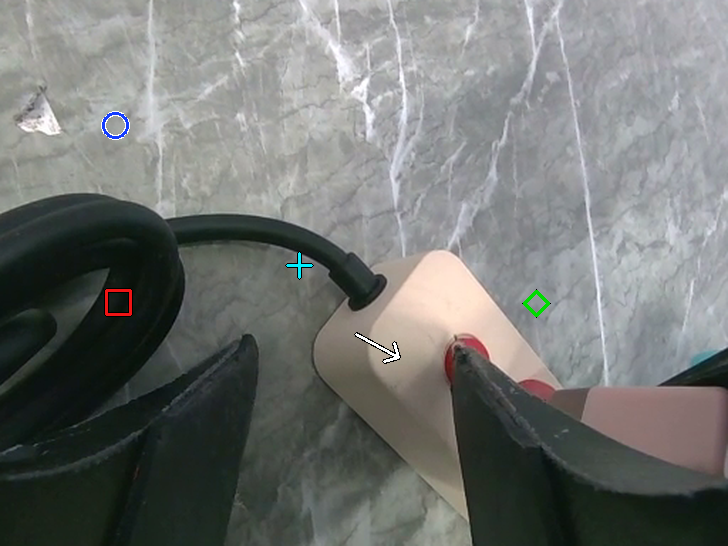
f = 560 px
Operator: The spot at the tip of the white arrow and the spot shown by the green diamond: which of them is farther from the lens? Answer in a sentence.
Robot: The spot shown by the green diamond is farther.
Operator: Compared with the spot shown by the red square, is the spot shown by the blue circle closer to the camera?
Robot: No
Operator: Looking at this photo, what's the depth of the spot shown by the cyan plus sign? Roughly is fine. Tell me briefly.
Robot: 7 inches.
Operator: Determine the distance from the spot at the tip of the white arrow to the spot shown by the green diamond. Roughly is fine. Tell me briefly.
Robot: Close to 4 inches.
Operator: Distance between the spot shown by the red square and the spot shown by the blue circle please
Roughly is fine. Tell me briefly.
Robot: Roughly 2 inches.
